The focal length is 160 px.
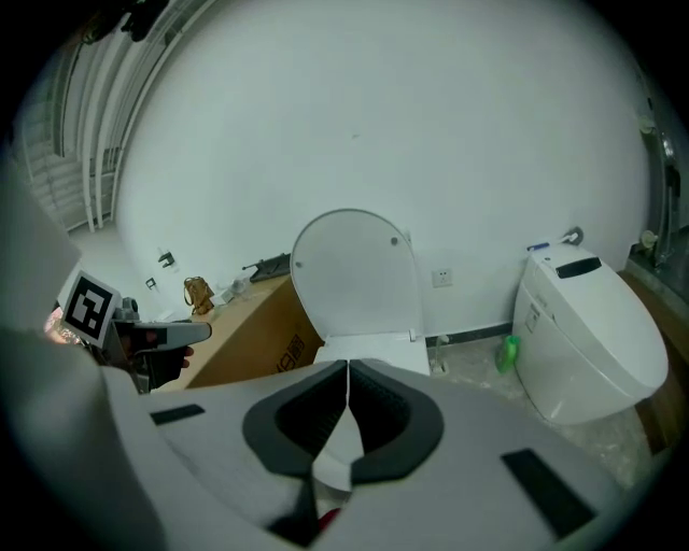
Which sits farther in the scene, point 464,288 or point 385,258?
point 464,288

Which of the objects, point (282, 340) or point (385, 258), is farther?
point (282, 340)

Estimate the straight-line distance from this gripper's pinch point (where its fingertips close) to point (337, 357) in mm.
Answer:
440

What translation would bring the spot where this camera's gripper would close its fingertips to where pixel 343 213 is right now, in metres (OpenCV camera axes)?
(0.000, -0.211, 0.279)

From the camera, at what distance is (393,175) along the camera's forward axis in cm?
49.1

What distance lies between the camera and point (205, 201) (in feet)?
2.274

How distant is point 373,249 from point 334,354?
0.358m

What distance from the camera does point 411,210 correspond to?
53.5cm

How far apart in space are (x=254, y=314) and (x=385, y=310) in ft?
1.284

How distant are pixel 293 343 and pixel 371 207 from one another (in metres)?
0.587

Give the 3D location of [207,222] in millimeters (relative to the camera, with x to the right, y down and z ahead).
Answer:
(-819, -326, 755)

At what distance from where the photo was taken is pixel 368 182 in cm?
52.0

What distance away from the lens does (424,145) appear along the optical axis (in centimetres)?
41.7

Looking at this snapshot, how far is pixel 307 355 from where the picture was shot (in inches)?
24.81

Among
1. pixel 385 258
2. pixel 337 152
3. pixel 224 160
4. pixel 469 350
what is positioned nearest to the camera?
pixel 385 258

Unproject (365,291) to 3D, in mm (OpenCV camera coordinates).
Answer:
(52, 38, 451)

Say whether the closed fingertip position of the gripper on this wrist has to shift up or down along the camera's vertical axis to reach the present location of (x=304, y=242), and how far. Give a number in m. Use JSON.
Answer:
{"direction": "up", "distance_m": 0.151}

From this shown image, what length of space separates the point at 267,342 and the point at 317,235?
0.368m

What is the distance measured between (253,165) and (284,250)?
0.408 metres

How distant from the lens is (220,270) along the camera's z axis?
0.918 meters

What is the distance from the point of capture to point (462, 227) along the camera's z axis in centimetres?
51.6

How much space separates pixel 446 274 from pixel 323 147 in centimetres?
68.6

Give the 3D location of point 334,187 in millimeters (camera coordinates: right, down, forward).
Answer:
(-46, -332, 554)

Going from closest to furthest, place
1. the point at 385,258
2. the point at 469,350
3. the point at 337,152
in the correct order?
the point at 385,258 < the point at 337,152 < the point at 469,350

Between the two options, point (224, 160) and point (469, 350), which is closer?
point (224, 160)

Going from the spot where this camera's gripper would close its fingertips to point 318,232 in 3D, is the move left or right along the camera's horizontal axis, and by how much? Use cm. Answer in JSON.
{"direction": "left", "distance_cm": 7.0}

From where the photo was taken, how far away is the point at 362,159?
0.487m
